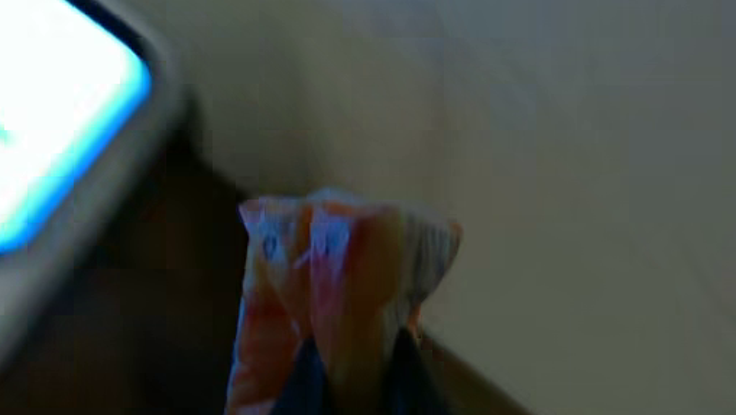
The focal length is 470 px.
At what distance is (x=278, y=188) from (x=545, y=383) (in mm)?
230

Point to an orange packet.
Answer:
(339,292)

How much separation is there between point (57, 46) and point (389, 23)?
0.361 ft

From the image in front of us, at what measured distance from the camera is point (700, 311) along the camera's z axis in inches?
9.57

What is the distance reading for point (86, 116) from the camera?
143 mm

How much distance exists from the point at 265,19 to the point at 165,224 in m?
0.12

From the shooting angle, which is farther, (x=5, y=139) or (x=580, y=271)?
(x=580, y=271)

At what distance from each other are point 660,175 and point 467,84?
0.283ft

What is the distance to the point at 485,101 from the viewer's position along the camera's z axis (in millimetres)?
184

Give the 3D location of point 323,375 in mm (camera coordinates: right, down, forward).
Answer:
(-7, 27, 74)

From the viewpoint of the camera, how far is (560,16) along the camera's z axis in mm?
156

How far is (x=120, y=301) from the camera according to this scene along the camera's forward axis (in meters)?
0.20

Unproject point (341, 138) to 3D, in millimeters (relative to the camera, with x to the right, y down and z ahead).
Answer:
(-12, -32, 213)

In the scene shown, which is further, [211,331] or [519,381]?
[519,381]

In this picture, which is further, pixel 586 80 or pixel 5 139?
pixel 586 80

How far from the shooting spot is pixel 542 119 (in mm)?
184

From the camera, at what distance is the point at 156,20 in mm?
188

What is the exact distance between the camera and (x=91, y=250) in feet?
0.67
